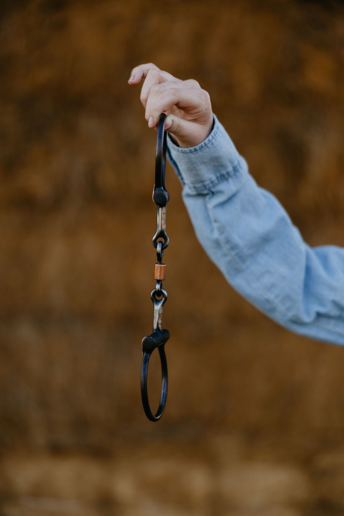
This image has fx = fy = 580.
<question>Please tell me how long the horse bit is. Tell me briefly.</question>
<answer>It measures roughly 0.282 metres.</answer>
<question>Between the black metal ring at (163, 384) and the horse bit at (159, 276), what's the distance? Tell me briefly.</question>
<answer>0.122 metres or so.</answer>
